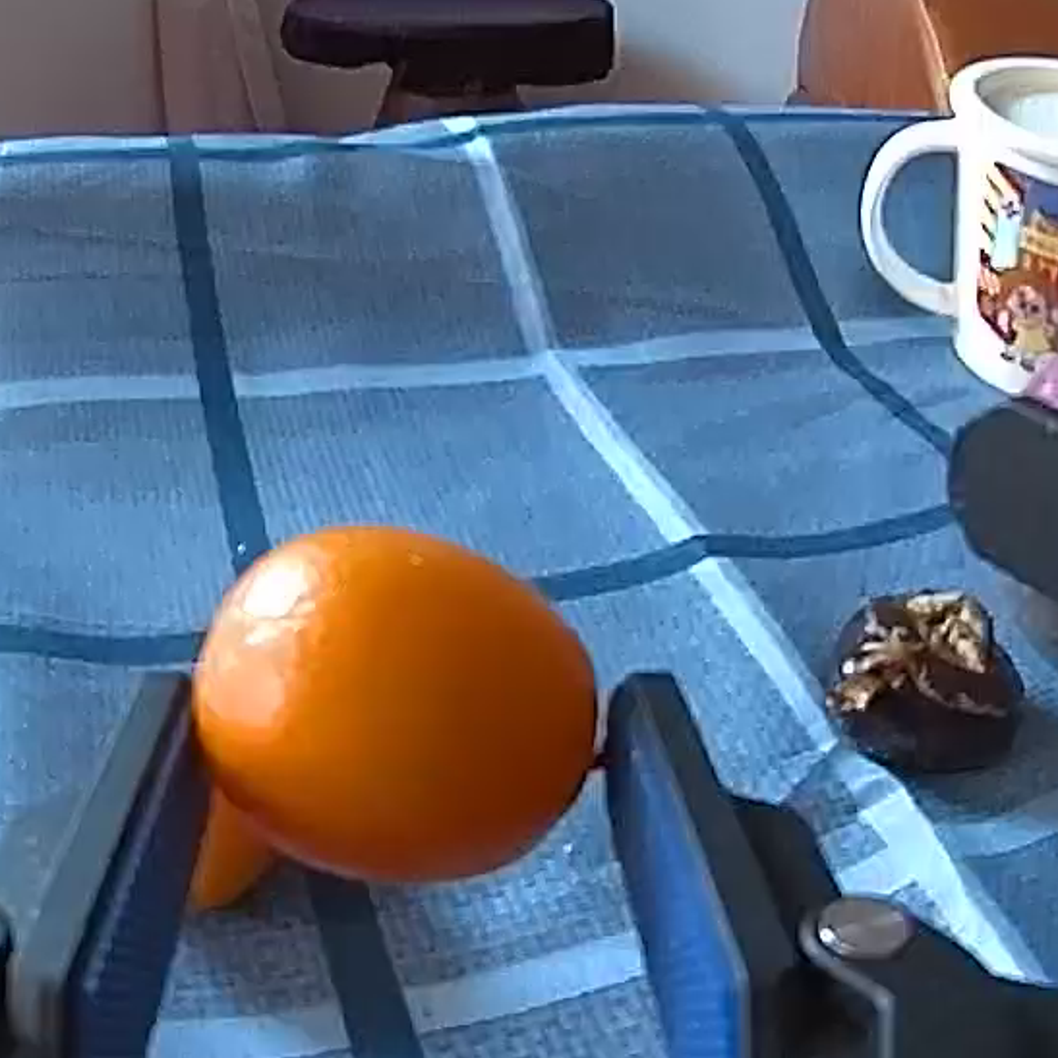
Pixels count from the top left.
The dried dark fruit near (927, 689), when compared with the small orange near (391, 699) in the photo, sits on the right.
Pushing the dried dark fruit near (927, 689) to the small orange near (391, 699) moves it, in depth from the camera, closer
